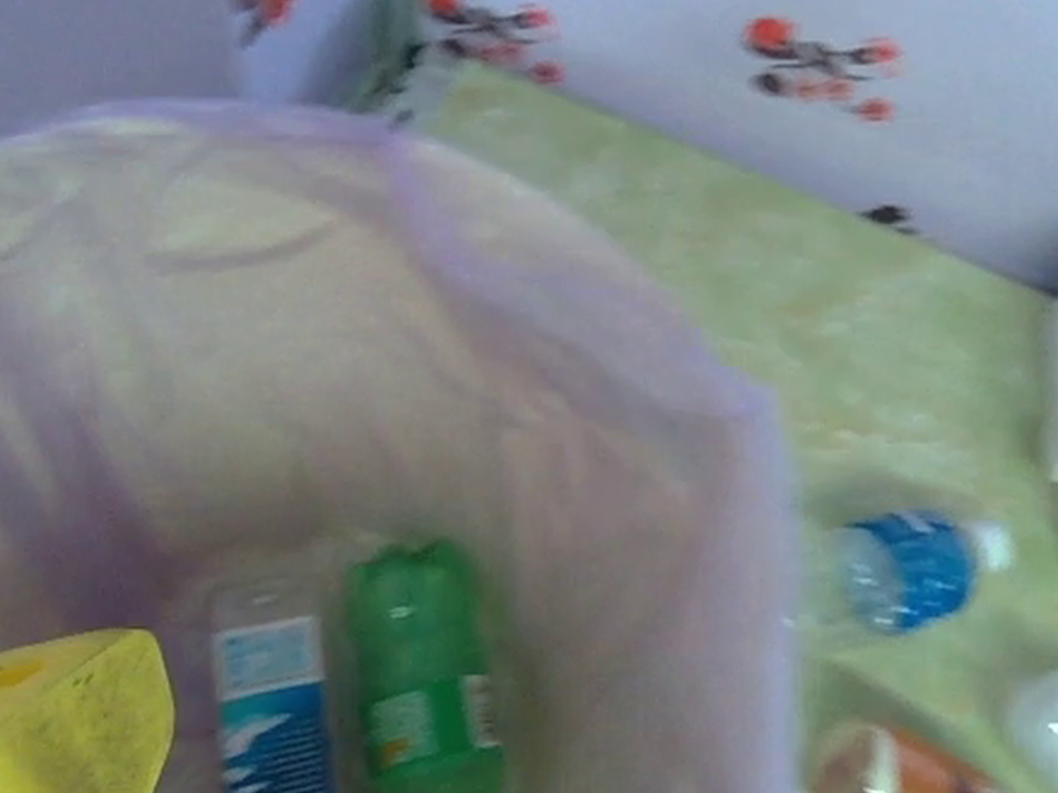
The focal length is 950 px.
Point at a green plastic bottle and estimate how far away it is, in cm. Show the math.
Pixel: (413, 598)
Edges: (365, 737), (492, 719)
Size in pixels = √((492 - 365)² + (737 - 719)²) = 128 px
True size ≈ 5.4 cm
Distance = focal length · true size / size in pixels = 950 · 5.4 / 128 = 40.1 cm
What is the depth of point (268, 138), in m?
0.27
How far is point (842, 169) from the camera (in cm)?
71.0
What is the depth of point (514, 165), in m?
0.67
